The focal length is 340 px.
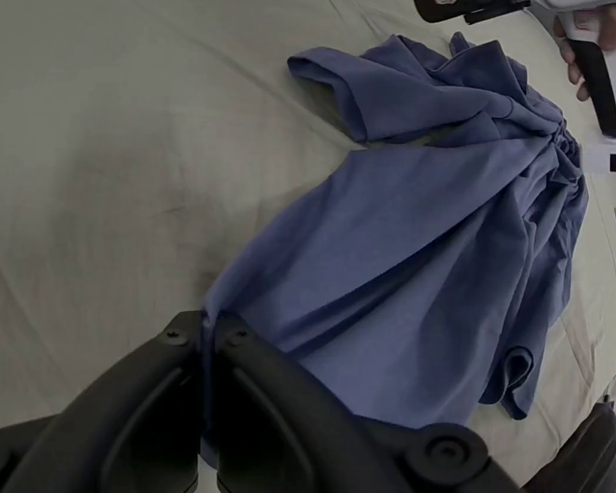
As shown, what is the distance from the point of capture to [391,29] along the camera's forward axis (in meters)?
0.283

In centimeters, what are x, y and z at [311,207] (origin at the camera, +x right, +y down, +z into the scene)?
(0.2, -1.9, 16.2)

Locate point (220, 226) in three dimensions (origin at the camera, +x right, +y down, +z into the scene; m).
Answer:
(-0.039, -0.009, 0.148)

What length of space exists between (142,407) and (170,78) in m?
0.161

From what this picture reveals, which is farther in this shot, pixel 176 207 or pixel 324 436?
pixel 176 207

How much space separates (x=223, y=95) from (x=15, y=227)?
12.7 centimetres

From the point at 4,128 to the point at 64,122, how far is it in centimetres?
3.2

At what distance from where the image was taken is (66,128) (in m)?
0.121

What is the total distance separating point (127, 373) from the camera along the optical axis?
7.0 cm

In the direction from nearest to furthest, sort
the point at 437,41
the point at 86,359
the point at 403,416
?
the point at 86,359
the point at 403,416
the point at 437,41

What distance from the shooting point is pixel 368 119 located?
199 mm

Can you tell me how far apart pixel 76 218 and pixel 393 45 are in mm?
262

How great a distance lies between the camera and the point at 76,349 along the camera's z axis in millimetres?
105

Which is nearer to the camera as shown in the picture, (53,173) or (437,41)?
(53,173)

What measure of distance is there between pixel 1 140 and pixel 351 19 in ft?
0.949

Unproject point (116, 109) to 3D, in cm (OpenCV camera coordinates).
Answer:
(-9.2, -6.6, 13.6)

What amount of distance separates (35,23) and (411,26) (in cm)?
35.8

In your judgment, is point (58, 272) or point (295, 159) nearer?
point (58, 272)

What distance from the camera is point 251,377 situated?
0.080 meters

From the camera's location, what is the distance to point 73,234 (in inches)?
4.50

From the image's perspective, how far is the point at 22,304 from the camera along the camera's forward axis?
0.321 feet

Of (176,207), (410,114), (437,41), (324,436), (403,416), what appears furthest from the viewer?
(437,41)

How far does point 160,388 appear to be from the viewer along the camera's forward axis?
2.80 inches
